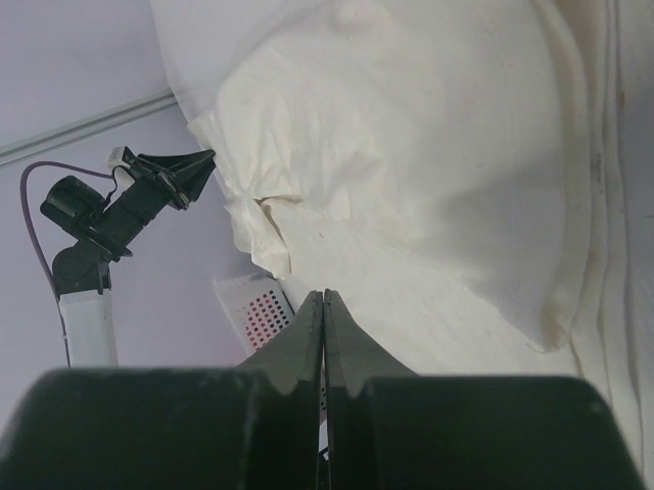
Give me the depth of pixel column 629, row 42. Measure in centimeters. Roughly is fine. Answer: 8 cm, roughly.
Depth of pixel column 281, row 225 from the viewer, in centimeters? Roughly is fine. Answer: Looks like 46 cm.
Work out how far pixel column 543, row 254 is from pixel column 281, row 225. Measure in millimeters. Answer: Approximately 355 mm.
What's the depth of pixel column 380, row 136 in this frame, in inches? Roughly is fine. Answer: Close to 7 in.
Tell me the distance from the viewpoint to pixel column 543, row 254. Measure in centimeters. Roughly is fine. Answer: Approximately 12 cm.
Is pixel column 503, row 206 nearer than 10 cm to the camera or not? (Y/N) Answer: N
